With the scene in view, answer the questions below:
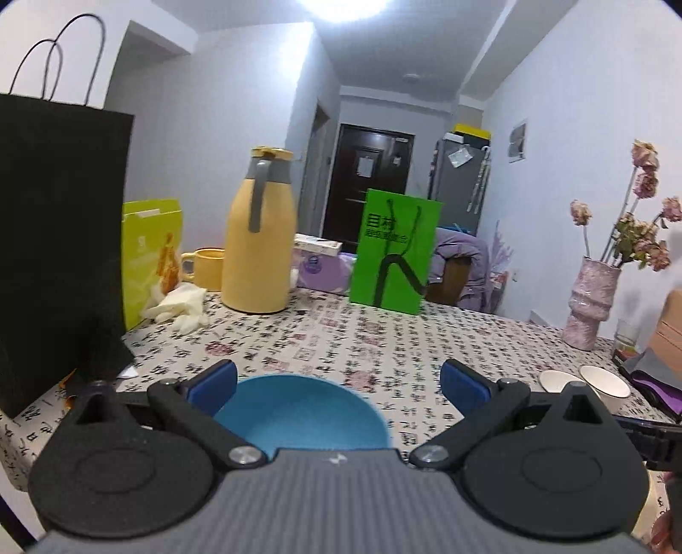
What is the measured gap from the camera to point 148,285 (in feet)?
1.567

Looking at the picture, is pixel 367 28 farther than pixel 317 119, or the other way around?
pixel 317 119

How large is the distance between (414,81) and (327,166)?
1.901 m

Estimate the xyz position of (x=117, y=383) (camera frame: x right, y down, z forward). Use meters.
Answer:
(-0.273, 0.123, 0.309)

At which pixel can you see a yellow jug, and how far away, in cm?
(260,239), 56.1 cm

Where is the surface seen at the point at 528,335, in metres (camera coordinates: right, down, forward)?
(0.501, 0.138, 0.731)

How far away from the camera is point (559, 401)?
72 millimetres

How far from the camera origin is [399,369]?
1.606 ft

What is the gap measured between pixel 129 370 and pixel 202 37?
12.611 feet

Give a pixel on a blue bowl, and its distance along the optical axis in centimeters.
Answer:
[299, 411], 29.5 centimeters

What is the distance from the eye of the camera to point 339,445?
0.273 metres

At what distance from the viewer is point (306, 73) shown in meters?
2.734

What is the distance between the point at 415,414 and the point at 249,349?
0.259m

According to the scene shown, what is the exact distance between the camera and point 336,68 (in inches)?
145.77

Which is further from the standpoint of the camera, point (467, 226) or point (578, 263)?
point (467, 226)

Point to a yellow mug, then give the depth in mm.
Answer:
[207, 269], 660 mm

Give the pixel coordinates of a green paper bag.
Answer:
(394, 252)

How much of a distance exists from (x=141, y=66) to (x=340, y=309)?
4.148 meters

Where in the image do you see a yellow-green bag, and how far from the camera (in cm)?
(149, 256), 47.2 cm

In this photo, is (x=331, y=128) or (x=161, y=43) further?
(x=331, y=128)

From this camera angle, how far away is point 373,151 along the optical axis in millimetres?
4824

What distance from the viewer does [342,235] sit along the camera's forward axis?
17.040 ft

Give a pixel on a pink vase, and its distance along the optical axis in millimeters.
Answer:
(590, 298), 642 millimeters
